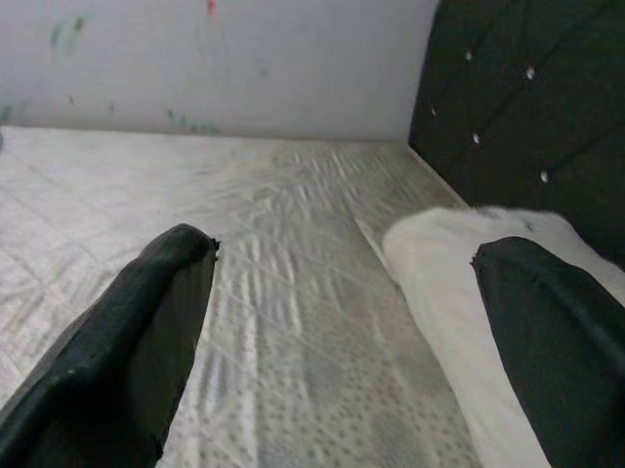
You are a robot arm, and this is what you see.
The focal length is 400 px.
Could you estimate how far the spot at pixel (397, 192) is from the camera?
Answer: 110.2 centimeters
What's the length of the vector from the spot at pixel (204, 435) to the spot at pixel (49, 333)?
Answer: 29.4 centimeters
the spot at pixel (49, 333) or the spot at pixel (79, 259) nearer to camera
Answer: the spot at pixel (49, 333)
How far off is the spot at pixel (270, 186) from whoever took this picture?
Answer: 106.3 centimeters
